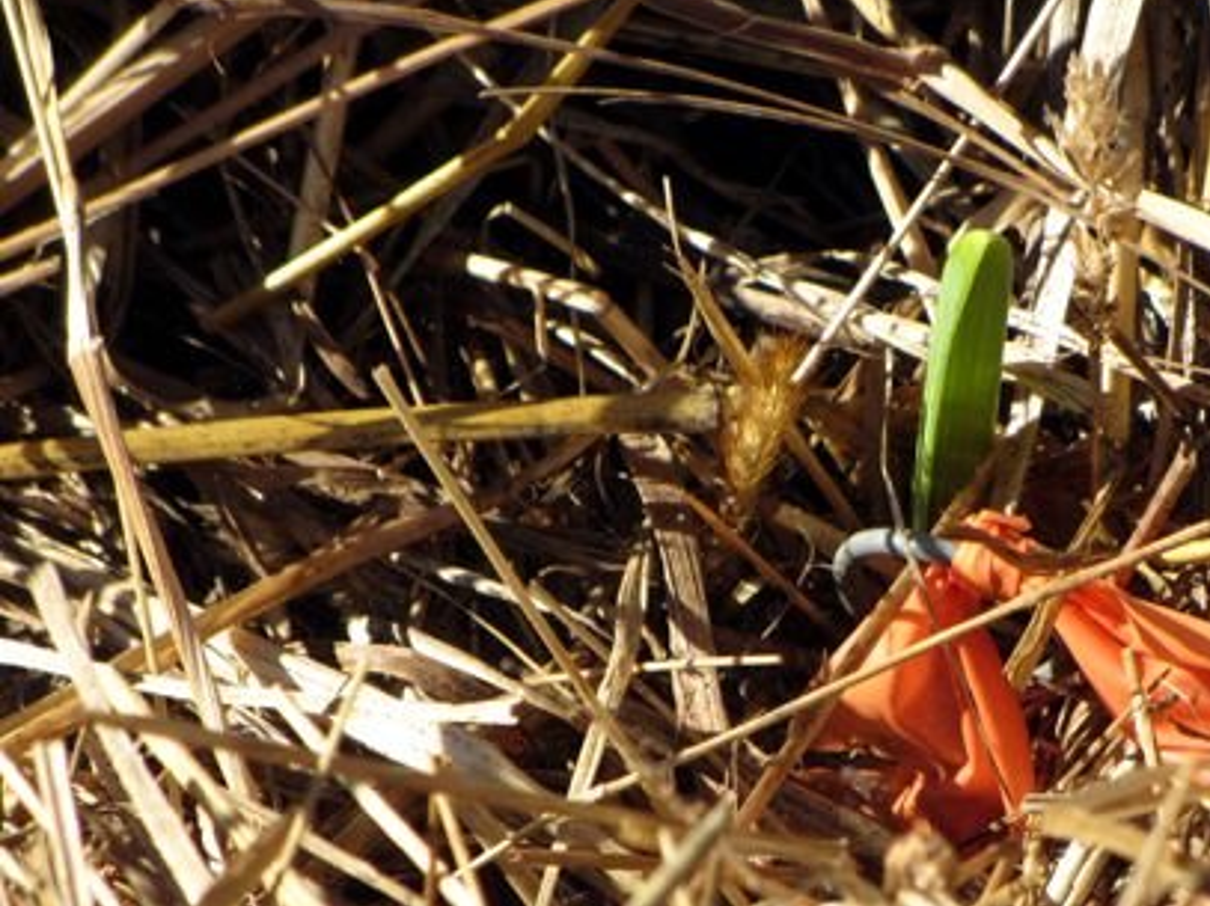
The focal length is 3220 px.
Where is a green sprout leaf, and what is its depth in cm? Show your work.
Location: (961, 372)
Endpoints: (929, 527), (988, 233)
Size in the image = √((988 - 929)² + (527 - 233)²) = 300 px
Real size ≈ 3.8 cm
Distance from the camera = focal length · real size / size in the image = 3220 · 3.8 / 300 = 40.8 cm
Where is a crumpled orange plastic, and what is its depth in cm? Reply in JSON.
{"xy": [1098, 631], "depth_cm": 40.3}
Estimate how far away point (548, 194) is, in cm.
45.0
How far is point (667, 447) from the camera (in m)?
0.423
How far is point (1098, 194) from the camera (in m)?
0.408
